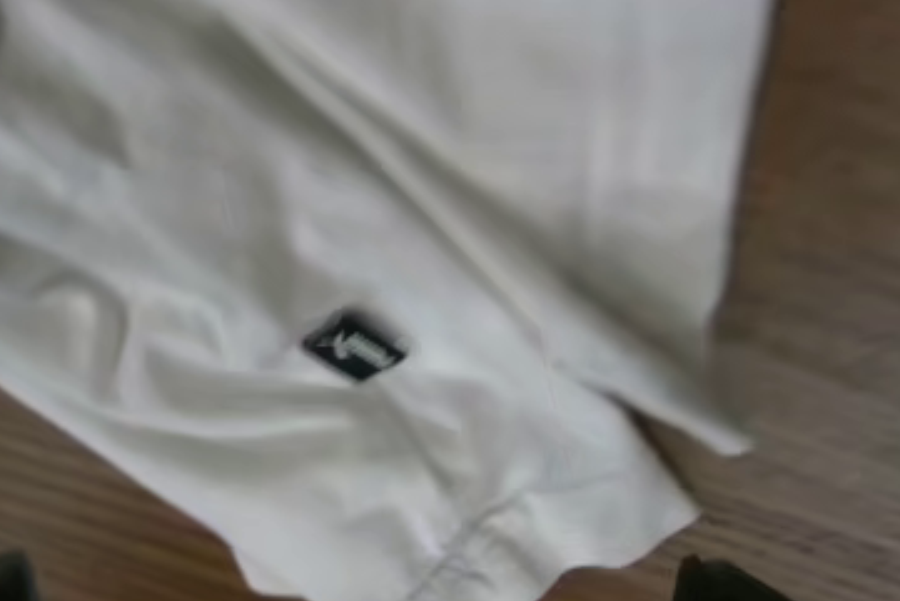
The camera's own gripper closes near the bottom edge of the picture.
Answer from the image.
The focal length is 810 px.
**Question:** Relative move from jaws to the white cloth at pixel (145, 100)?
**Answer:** Left: 4.2 centimeters, up: 4.2 centimeters, forward: 7.8 centimeters

